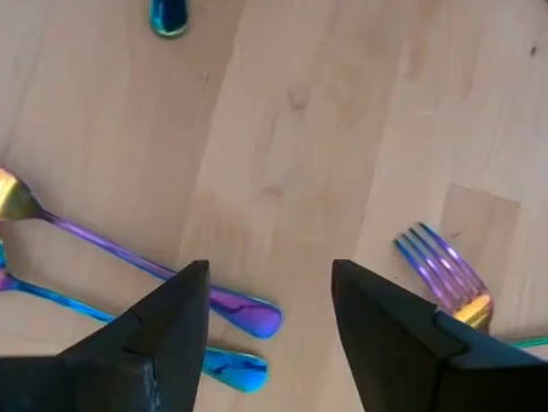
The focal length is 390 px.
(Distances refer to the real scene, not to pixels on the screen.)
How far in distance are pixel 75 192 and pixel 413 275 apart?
0.621 feet

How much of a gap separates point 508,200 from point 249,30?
0.588ft

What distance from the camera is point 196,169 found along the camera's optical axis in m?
0.206

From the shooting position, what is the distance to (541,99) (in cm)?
24.7

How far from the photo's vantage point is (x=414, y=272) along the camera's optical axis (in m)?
0.228

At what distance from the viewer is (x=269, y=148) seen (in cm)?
21.4

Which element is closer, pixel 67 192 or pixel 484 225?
pixel 67 192

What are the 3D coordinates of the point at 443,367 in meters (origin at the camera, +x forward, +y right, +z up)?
(0.063, 0.026, -0.025)

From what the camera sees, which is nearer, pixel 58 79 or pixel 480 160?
pixel 58 79

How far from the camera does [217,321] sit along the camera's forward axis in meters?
0.205

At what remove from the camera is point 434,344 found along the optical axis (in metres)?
0.065

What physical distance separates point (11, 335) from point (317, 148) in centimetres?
18.6

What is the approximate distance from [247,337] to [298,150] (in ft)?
0.342

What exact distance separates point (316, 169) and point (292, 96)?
0.042 metres

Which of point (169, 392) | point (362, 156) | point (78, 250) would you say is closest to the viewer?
point (169, 392)

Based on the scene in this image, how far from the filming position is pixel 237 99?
0.212 meters

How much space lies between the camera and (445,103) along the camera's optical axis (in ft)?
0.770

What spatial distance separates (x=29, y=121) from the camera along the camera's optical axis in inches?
7.50

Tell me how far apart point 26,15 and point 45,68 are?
0.029 m

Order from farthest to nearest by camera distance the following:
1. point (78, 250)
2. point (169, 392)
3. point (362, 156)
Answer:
point (362, 156)
point (78, 250)
point (169, 392)

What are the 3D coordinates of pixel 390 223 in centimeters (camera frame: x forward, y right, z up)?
(22.6, 6.5, -1.0)

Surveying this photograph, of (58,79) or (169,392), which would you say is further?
(58,79)

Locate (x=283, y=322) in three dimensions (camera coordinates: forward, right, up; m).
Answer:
(0.212, 0.005, -0.063)
